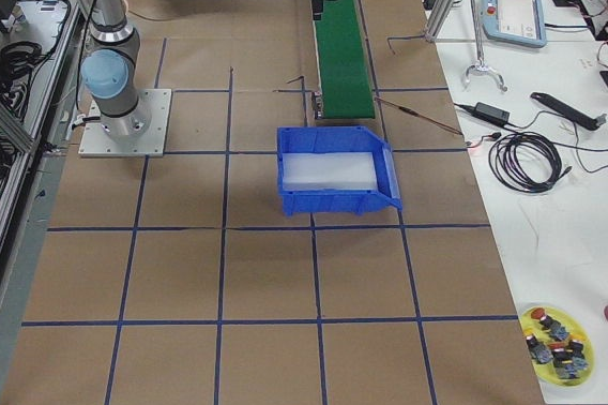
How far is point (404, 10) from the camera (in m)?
1.489
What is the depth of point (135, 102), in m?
1.128
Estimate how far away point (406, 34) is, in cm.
141.3
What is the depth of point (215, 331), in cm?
93.3
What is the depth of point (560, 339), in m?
0.966
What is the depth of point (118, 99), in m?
1.067
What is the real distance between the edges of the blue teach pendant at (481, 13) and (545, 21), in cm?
24.0
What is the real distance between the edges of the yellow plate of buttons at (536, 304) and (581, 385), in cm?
19.0
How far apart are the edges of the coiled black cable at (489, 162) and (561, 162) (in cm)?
21.1
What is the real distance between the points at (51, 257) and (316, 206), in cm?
70.6
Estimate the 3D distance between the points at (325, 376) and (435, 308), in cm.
31.1
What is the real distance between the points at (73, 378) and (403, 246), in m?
0.848
